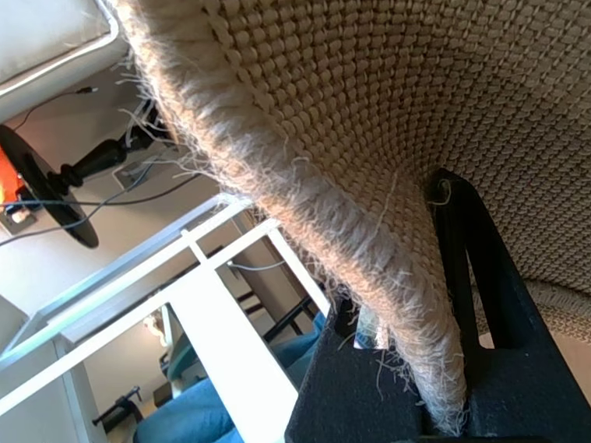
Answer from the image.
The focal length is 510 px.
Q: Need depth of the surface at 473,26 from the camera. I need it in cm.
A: Somewhere near 11.9 cm.
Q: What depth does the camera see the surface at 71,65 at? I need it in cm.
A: Roughly 113.7 cm.
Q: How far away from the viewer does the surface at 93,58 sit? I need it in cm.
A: It's roughly 114.7 cm from the lens.
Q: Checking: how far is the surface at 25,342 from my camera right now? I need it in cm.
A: I'd say 114.9 cm.
